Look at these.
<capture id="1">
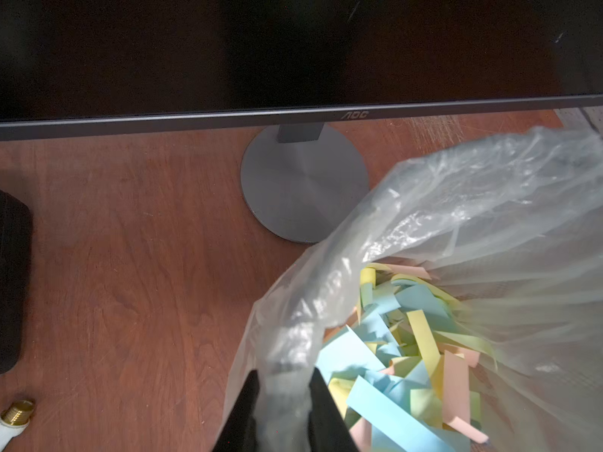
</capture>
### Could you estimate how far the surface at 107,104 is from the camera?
0.157 m

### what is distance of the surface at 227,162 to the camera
0.367 m

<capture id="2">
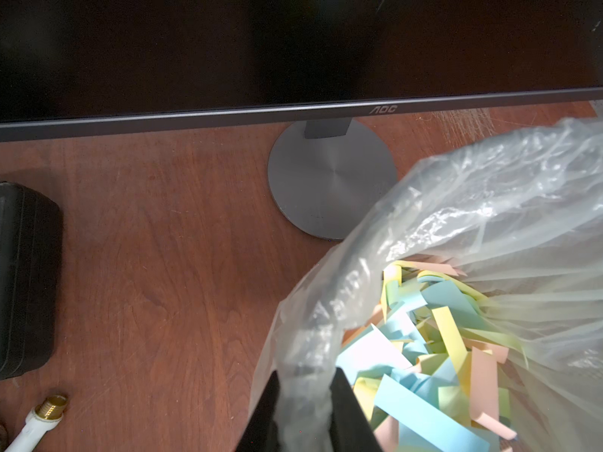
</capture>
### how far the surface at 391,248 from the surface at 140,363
0.318 m

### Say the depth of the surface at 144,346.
0.294 m

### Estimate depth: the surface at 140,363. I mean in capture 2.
0.289 m

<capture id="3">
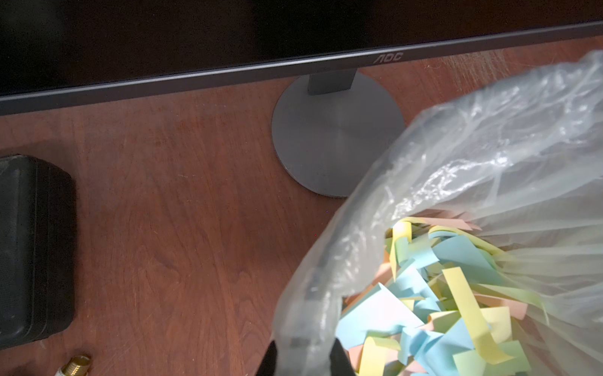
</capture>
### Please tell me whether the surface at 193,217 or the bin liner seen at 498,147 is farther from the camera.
the surface at 193,217

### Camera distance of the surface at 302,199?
0.342 m

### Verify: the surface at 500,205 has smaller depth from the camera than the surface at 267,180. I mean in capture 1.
yes

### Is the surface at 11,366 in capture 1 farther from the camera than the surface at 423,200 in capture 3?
yes

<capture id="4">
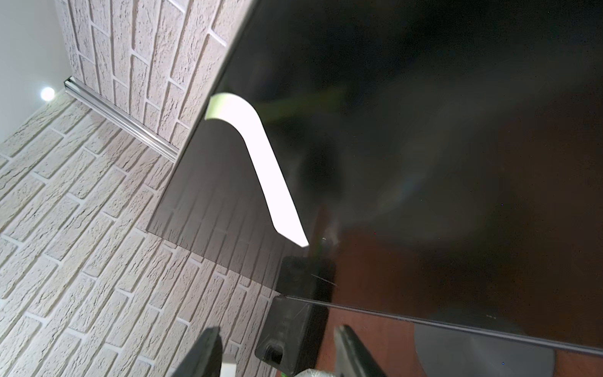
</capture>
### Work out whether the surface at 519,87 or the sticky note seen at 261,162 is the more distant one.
the sticky note seen at 261,162

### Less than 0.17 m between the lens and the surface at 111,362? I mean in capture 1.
no

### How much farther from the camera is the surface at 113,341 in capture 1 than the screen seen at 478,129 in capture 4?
0.179 m

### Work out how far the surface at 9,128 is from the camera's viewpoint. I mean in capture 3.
0.355 m

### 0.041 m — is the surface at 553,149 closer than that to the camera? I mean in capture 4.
no

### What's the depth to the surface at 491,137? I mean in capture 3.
0.102 m

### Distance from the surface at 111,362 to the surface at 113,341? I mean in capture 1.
0.020 m

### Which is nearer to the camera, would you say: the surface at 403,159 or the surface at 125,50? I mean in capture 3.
the surface at 403,159

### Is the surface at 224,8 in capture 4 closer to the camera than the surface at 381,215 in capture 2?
no

